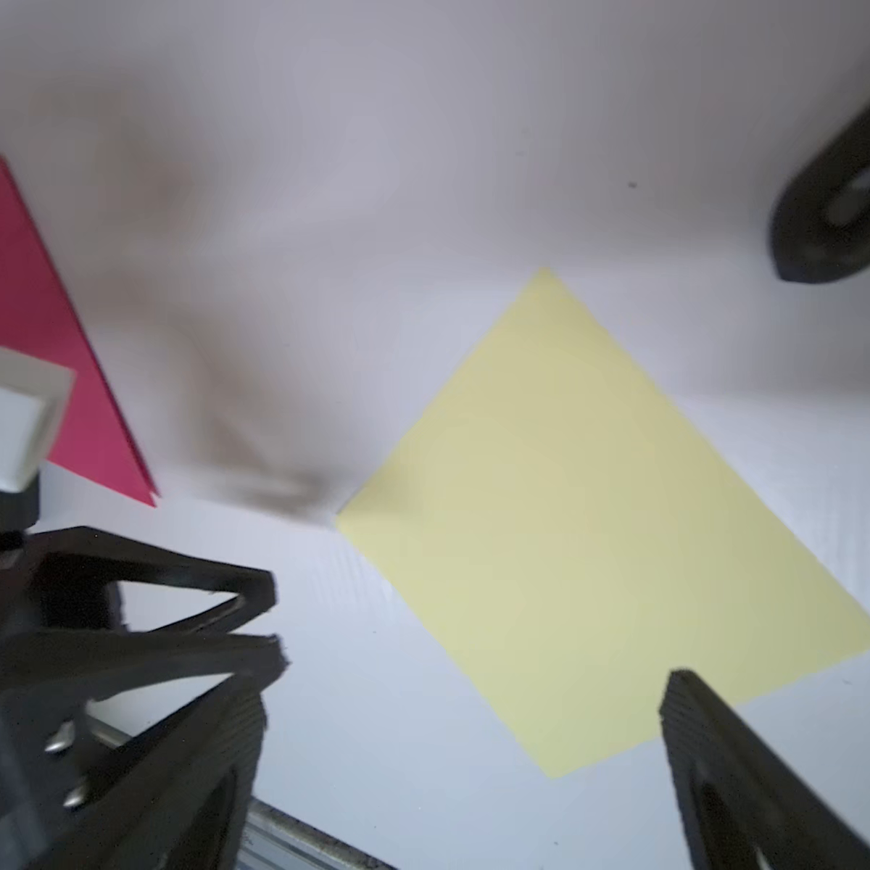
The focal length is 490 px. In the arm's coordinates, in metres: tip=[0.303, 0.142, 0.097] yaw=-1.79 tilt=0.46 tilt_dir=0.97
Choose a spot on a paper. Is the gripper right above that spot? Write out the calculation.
Paper: pixel (559, 523)
Where the gripper would land: (563, 511)
Offset right in the image ≈ -0.002 m
Offset up in the image ≈ -0.006 m
Image right, in the arm's axes = (cos(yaw), sin(yaw)) = (cos(-1.79), sin(-1.79)) = (-0.217, -0.976)
Image up, in the arm's axes = (-sin(yaw), cos(yaw)) = (0.976, -0.217)
Move = offset right * image right + offset up * image up = -0.002 * (-0.217, -0.976) + (-0.006) * (0.976, -0.217) = (-0.005, 0.003) m
New position = tip + move = (0.303, 0.142) + (-0.005, 0.003) = (0.298, 0.145) m
Length of the move = sqrt((-0.005)^2 + 0.003^2) = 0.006 m
Lined up (within 0.02 m)? 0.006 < 0.02, so yes
